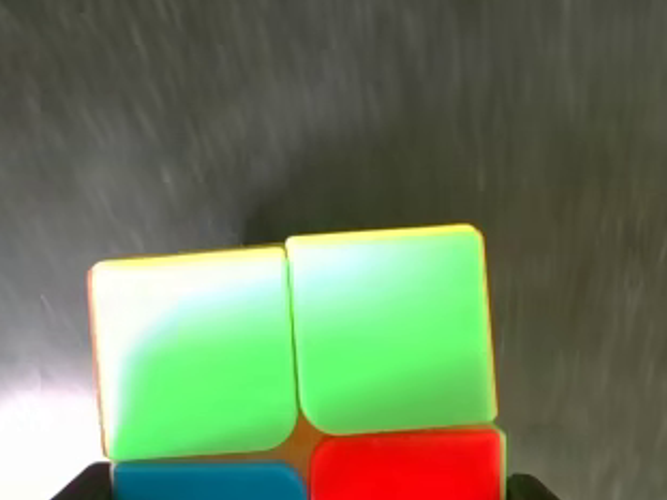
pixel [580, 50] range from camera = 17.7 cm
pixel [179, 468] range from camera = 8.4 cm
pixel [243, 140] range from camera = 17.0 cm
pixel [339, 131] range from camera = 17.2 cm
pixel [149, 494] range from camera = 8.3 cm
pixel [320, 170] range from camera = 17.1 cm
